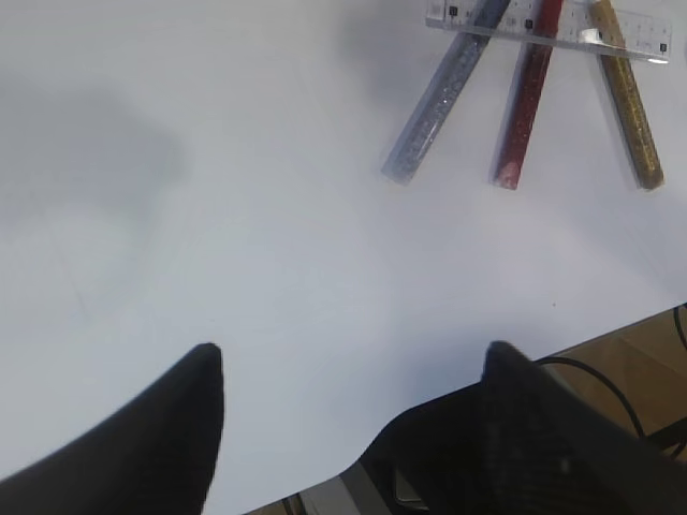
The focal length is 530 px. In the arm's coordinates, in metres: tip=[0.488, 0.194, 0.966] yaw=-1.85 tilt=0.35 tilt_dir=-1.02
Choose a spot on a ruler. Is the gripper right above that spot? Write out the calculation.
Ruler: at (647, 37)
Where the gripper would land: (269, 257)
Gap right in the picture ≈ 0.247 m
Gap up in the picture ≈ 0.140 m
Picture right, in the arm's axes = (cos(yaw), sin(yaw)) = (cos(-1.85), sin(-1.85)) = (-0.276, -0.961)
Picture up, in the arm's axes = (-sin(yaw), cos(yaw)) = (0.961, -0.276)
Move = gap right × picture right + gap up × picture up = 0.247 × (-0.276, -0.961) + 0.140 × (0.961, -0.276) = (0.066, -0.276) m
Target = tip + move = (0.488, 0.194) + (0.066, -0.276) = (0.554, -0.082) m
Distance to move = √(0.066² + (-0.276)²) = 0.284 m
Lined up (within 0.02 m)? 0.284 ≥ 0.02, so no
